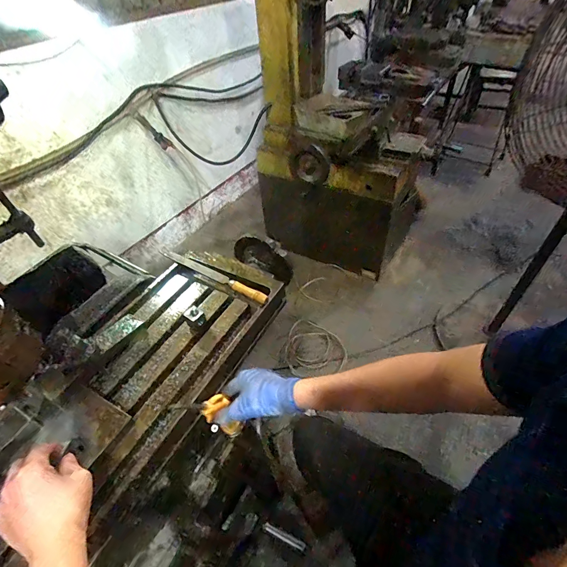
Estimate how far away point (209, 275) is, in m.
0.648
